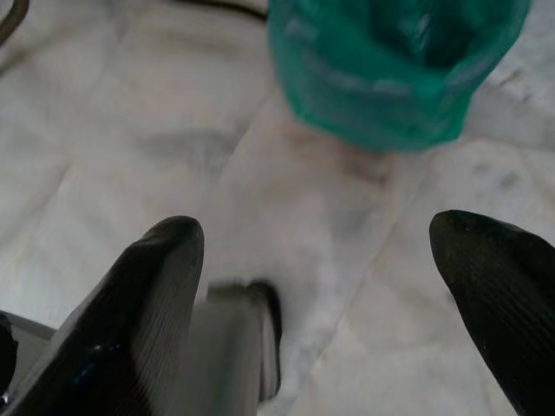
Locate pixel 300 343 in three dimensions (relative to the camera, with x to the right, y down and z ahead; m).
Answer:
(0.038, 0.243, 0.612)

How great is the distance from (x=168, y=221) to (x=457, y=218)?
0.251ft

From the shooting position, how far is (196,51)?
74.3 centimetres

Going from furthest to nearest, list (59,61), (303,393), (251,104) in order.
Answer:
(59,61), (251,104), (303,393)

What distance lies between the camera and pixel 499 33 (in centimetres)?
36.5

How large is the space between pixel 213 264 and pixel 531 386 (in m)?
0.604

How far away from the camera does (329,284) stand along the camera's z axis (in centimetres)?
62.3

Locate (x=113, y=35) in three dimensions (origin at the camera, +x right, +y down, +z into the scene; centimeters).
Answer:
(-37.6, -38.6, 79.3)

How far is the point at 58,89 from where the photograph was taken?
2.519 ft

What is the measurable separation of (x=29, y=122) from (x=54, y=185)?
0.172 meters

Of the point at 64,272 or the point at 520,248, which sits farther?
the point at 64,272

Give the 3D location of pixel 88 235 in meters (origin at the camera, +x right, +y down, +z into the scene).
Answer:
(-0.361, 0.058, 0.665)

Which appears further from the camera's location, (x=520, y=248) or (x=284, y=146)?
(x=284, y=146)

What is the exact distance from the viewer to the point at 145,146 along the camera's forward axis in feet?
2.250

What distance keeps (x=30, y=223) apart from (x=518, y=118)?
0.936 meters

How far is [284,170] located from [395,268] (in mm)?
264

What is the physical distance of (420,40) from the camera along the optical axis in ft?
1.836

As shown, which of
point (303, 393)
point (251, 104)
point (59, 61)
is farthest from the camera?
point (59, 61)

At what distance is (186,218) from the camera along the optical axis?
0.326 feet

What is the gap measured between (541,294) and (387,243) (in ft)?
1.920

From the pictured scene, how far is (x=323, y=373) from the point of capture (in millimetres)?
603

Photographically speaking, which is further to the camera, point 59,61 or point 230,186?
point 59,61

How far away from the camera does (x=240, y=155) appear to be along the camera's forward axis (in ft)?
2.171
